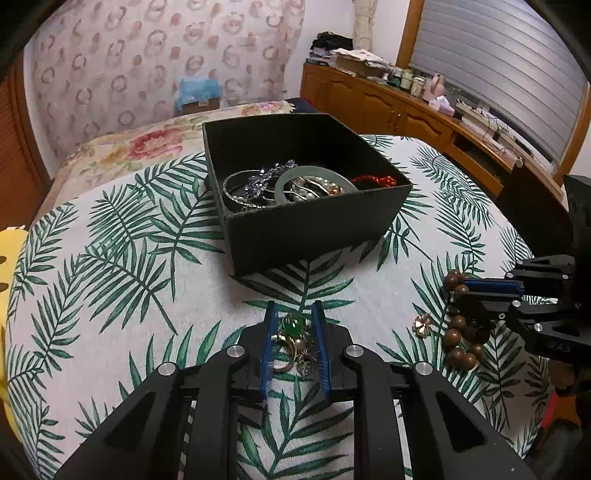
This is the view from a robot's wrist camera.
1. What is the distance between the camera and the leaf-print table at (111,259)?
Roughly 13.8 cm.
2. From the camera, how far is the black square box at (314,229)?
Roughly 13.5 cm.
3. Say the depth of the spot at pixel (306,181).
Roughly 19.1 cm.
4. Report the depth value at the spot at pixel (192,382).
Roughly 6.7 cm.
